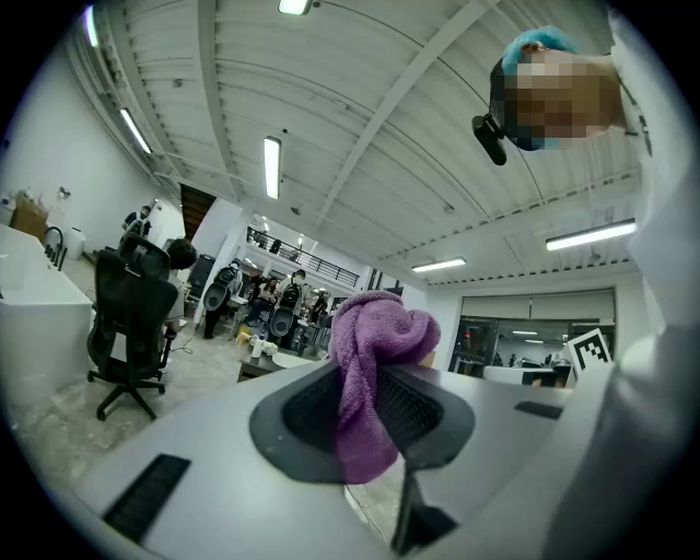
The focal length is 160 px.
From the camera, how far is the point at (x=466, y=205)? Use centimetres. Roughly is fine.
171 cm
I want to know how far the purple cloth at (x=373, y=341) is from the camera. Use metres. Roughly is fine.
0.09 m
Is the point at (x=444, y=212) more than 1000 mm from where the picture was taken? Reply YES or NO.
YES
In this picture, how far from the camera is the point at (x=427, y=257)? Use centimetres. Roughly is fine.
334 cm
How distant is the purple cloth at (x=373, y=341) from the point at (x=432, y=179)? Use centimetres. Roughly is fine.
209 cm
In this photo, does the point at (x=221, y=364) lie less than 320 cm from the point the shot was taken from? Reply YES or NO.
YES
